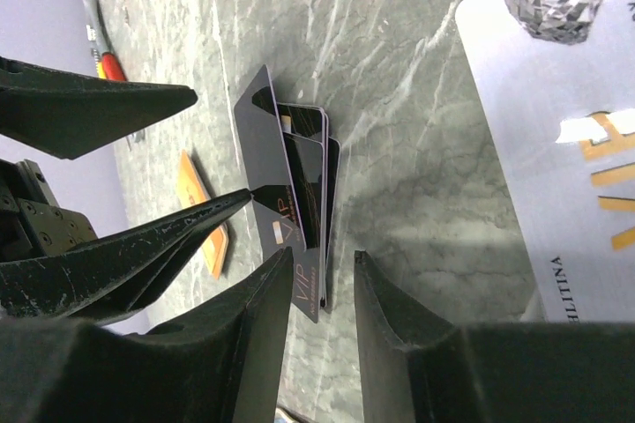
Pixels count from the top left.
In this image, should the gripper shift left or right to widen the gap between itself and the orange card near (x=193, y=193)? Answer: right
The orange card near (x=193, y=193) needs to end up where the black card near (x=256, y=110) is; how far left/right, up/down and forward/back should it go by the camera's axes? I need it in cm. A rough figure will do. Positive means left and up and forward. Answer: -7, 4, -10
